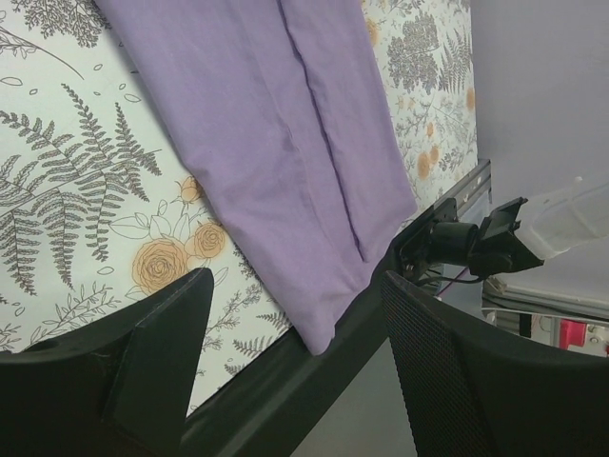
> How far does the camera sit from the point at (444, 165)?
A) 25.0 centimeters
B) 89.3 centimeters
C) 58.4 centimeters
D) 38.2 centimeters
C
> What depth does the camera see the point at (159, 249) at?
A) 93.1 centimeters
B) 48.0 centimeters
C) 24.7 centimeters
C
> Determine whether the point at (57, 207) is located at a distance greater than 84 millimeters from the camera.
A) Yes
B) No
A
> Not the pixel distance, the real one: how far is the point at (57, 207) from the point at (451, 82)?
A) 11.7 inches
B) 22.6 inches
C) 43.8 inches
B
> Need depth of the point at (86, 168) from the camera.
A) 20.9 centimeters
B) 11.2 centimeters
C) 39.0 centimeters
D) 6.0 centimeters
A
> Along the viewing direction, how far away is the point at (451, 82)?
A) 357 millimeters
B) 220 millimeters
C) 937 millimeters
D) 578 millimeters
D
